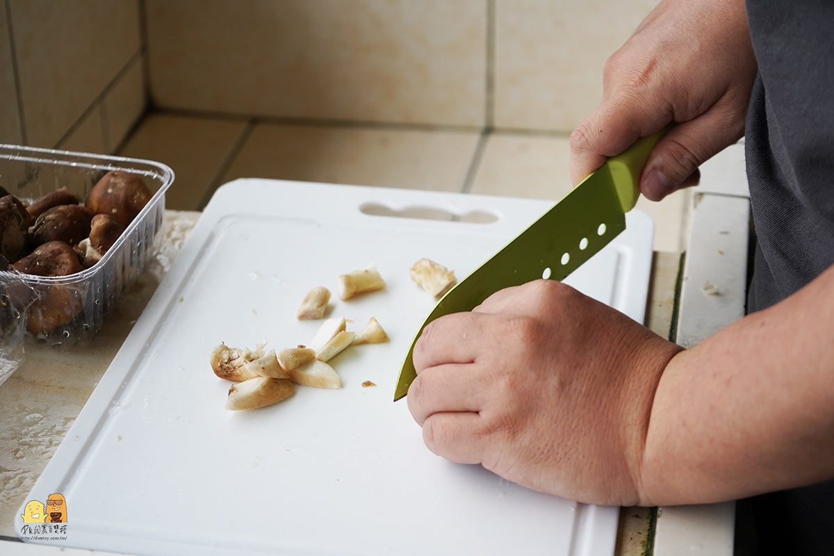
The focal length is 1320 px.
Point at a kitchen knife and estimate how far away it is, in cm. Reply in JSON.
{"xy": [551, 239], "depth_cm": 60.9}
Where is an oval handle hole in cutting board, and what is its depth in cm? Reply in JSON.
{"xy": [429, 213], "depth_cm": 105.6}
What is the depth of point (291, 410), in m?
0.60
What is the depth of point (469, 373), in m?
0.56
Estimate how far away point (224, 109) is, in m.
1.20
